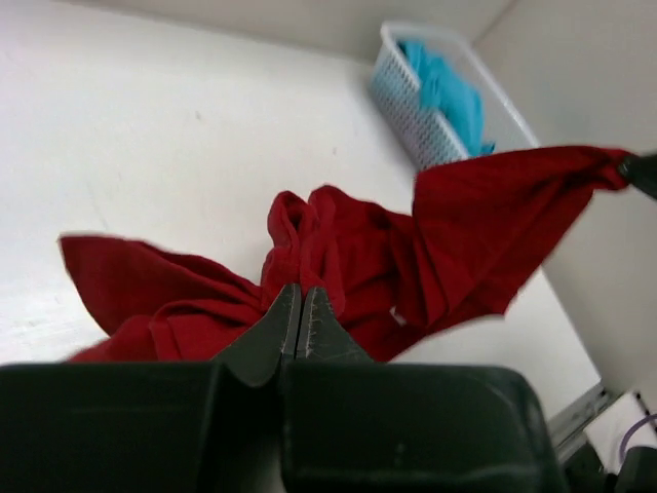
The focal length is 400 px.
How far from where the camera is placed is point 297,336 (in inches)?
3.79

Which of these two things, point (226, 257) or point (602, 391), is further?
point (602, 391)

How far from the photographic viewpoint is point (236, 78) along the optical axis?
57.4 cm

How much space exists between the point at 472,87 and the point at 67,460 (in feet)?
2.873

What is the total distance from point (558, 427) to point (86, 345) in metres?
0.645

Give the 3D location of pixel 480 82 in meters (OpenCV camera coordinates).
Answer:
(0.314, -0.329, 0.785)

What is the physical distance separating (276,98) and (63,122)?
0.945 ft

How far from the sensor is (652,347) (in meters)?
0.679

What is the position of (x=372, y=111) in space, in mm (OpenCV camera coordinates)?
(90, -244, 707)

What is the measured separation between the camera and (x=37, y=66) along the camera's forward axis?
16.87 inches

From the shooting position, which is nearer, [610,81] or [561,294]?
[610,81]

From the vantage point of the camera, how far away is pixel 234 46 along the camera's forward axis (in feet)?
1.972

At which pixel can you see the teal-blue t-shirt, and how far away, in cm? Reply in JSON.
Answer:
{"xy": [449, 95], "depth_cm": 66.1}

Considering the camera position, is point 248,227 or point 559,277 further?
point 559,277

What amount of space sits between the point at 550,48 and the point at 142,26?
2.332ft

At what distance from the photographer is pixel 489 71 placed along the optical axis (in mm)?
851

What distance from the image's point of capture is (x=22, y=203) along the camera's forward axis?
1.192 ft

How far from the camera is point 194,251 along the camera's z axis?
0.429 meters
